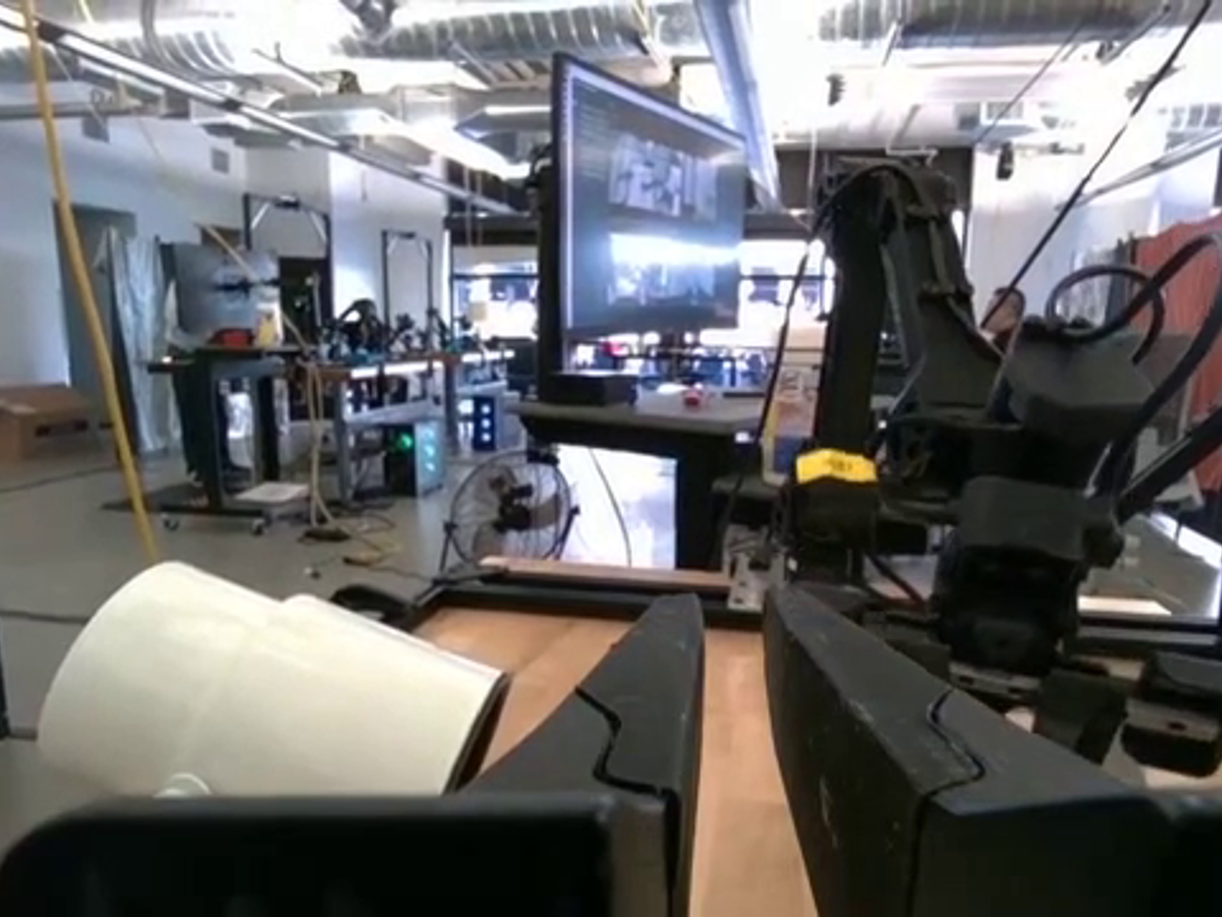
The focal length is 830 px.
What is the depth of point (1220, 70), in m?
4.293
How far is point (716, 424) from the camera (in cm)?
121.9
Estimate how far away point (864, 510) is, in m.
0.724
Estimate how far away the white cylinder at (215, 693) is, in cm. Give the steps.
Real size ≈ 15.2 cm
Edges: (67, 657), (470, 757)
Size in pixels = √((470 − 67)² + (757 − 657)²) = 415 px
Depth = focal length × real size / size in pixels = 830 × 15.2 / 415 = 30.4 cm
